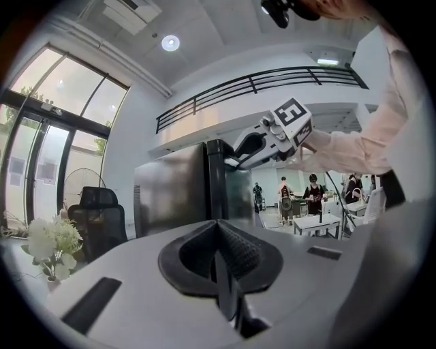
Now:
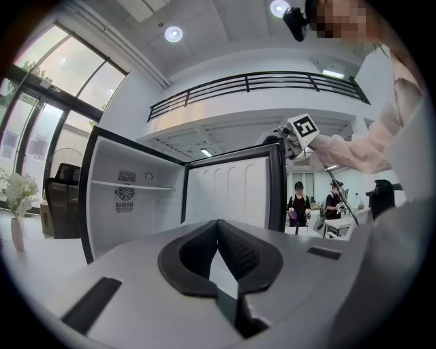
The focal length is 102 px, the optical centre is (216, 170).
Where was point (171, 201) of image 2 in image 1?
hidden
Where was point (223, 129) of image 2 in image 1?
[233, 131]
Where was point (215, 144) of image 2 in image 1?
hidden
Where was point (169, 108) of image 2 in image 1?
[177, 117]
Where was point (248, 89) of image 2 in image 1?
[255, 90]
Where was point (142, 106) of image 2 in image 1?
[148, 119]
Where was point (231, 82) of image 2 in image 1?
[236, 84]
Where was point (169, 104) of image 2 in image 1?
[176, 113]
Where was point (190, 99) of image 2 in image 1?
[197, 106]
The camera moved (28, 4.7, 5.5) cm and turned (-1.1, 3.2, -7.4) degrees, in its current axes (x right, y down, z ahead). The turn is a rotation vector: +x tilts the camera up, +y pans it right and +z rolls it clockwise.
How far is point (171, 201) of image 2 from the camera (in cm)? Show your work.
In image 1: hidden, so can't triangulate
Estimated depth ≈ 49.4 cm
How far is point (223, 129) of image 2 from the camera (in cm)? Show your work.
In image 1: (233, 131)
Lens distortion: small
Without the rotation = (233, 131) rotated by (1.1, -3.2, 7.4) degrees = (232, 131)
Shift in x = 232 − 223 = 9 px, too small to triangulate
Estimated depth ≈ 256.7 cm
